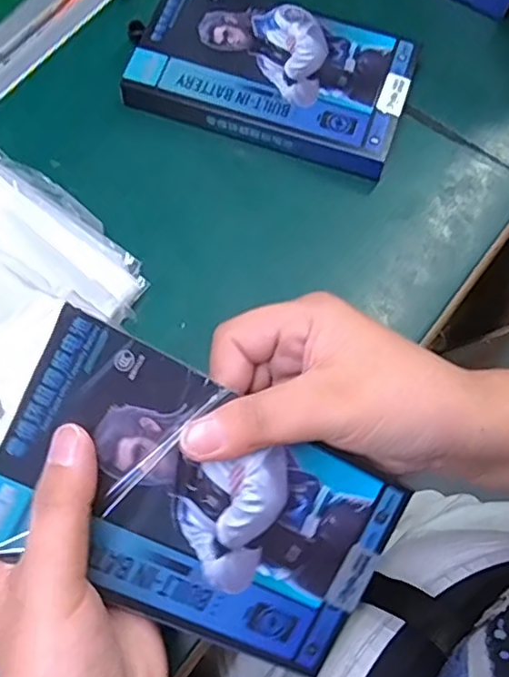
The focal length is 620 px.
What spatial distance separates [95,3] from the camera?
451 mm

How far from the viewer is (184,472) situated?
0.233 metres

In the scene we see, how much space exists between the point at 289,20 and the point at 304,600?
0.352 meters

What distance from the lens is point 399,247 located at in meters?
0.380

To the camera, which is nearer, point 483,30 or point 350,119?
point 350,119

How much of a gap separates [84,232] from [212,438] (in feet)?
0.601

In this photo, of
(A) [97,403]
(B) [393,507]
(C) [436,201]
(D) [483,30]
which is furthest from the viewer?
(D) [483,30]

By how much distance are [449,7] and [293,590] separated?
0.413m

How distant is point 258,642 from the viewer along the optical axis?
242 millimetres

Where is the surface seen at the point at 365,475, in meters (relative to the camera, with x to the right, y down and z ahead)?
(0.047, 0.059, 0.256)

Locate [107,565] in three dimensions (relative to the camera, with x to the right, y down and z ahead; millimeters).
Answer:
(-56, 87, 225)

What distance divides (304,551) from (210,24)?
0.331 m

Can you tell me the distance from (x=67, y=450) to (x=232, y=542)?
0.249 ft

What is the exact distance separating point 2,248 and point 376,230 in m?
0.215

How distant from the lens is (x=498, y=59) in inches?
18.55

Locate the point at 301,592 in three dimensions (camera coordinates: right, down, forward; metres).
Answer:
(0.020, 0.108, 0.247)

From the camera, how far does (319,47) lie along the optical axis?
0.412 metres

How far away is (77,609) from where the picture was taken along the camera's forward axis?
19.6cm

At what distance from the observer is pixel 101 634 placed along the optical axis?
0.201 meters

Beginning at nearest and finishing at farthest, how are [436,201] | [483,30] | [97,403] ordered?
1. [97,403]
2. [436,201]
3. [483,30]

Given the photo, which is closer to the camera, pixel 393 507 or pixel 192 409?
pixel 192 409

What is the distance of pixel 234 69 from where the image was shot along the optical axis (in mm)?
404

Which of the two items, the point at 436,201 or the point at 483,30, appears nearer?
the point at 436,201
